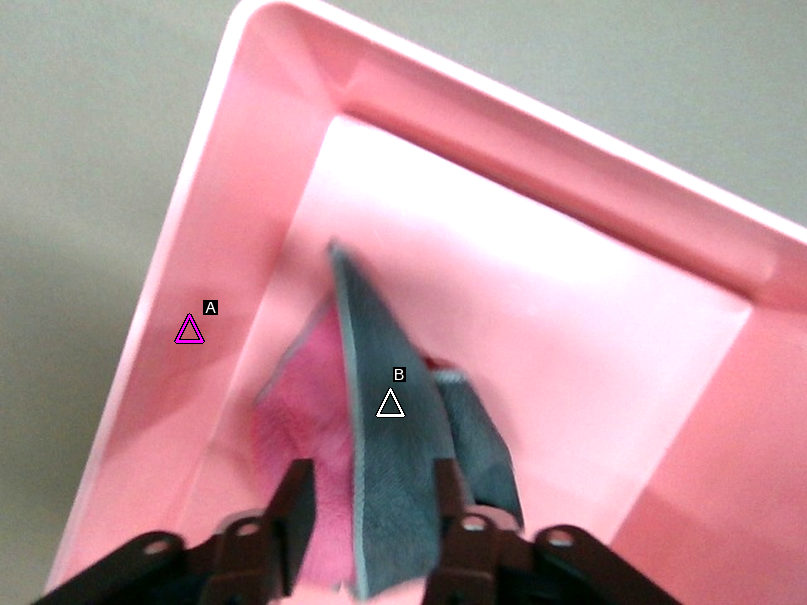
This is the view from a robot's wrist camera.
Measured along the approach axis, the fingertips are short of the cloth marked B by 5.3 cm.
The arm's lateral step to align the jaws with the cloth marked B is 0.4 cm to the right.
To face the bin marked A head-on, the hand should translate 6.8 cm to the left and 4.9 cm up.
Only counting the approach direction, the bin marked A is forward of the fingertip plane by 2.0 cm.
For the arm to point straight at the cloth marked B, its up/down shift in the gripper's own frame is 1.0 cm up.
